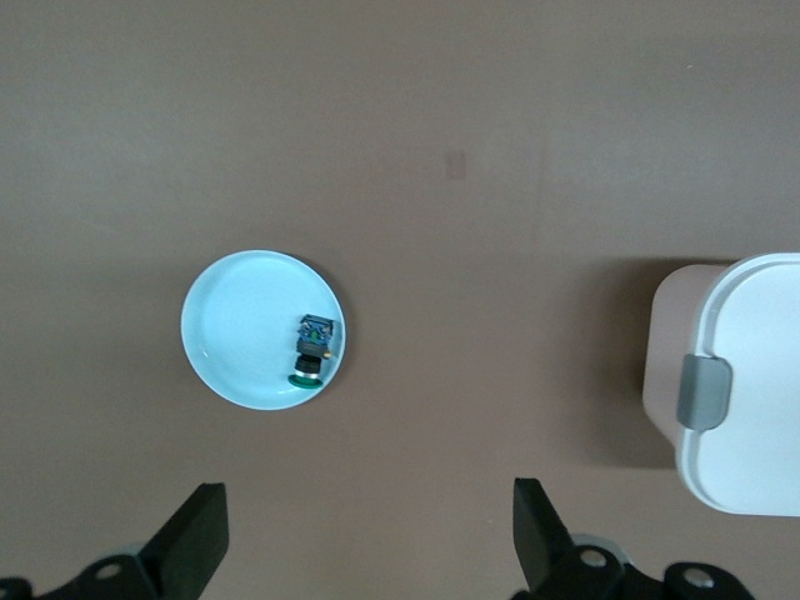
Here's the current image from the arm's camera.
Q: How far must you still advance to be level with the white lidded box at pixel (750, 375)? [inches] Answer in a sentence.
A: To be level with the white lidded box at pixel (750, 375), the gripper must still advance 9 in.
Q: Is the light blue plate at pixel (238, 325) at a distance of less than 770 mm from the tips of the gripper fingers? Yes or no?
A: Yes
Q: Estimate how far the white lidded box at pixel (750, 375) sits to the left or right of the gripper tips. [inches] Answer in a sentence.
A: Laterally, the white lidded box at pixel (750, 375) lies away from the gripper tips by 12 in to the right.
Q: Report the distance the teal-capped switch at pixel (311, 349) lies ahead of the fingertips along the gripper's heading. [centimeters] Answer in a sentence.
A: Moving straight along its axis, the tool tip reaches the level of the teal-capped switch at pixel (311, 349) after 37 cm.
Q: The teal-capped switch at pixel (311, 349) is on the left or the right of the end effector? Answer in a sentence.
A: Compared with the jaws, the teal-capped switch at pixel (311, 349) is off to the left.
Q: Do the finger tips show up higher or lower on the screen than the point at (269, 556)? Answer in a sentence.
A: The finger tips are higher in the picture.
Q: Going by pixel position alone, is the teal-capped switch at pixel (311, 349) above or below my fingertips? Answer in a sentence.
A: In the photo, the teal-capped switch at pixel (311, 349) is above the fingertips.
